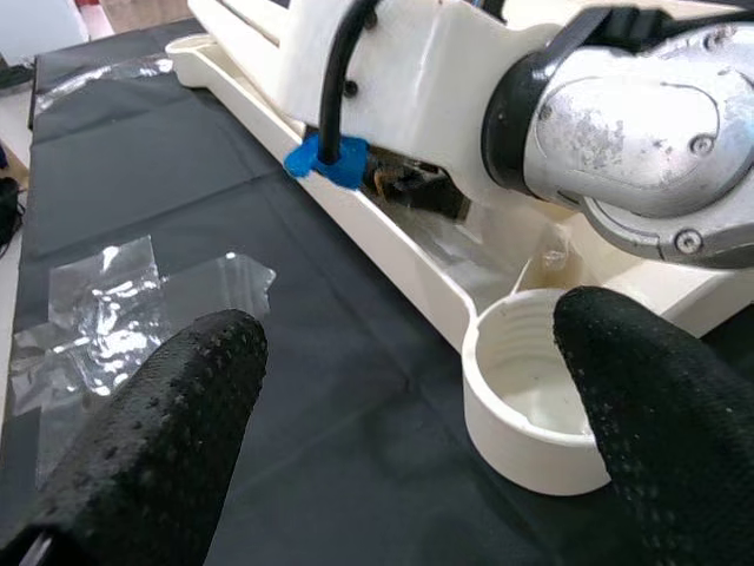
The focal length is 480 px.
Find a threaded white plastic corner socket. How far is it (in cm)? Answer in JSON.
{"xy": [530, 406], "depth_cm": 18.1}
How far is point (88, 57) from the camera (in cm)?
63.8
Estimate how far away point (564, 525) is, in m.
0.15
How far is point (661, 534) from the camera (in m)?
0.07
